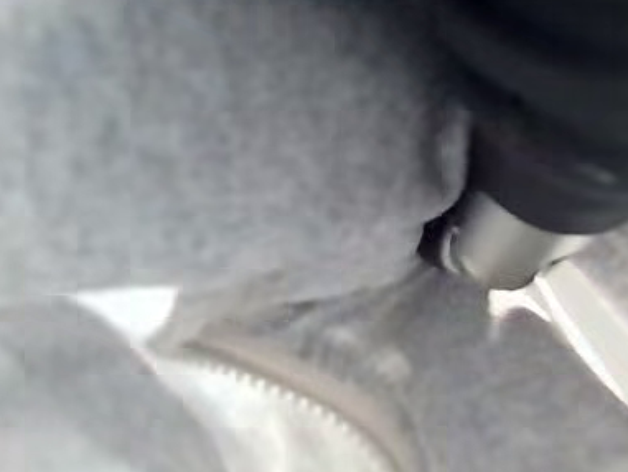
Question: What's the z-distance of the spot at pixel (422,306) from the camera?
Answer: Approximately 8.7 cm

Question: What's the z-distance of the spot at pixel (220,93) from the camera?
Answer: Approximately 7.3 cm

Question: What's the z-distance of the spot at pixel (300,235) from the camera?
Answer: Approximately 8.3 cm

Question: What's the z-distance of the spot at pixel (467,297) from the camera?
Answer: Approximately 8.6 cm

Question: What's the z-distance of the spot at pixel (251,284) from the camera?
Answer: Approximately 8.6 cm

Question: What's the z-distance of the spot at pixel (137,142) from the camera?
Answer: Approximately 7.1 cm

Question: How much distance lies between the spot at pixel (251,284) and the spot at pixel (516,344), point to point?
Answer: Approximately 4.4 cm

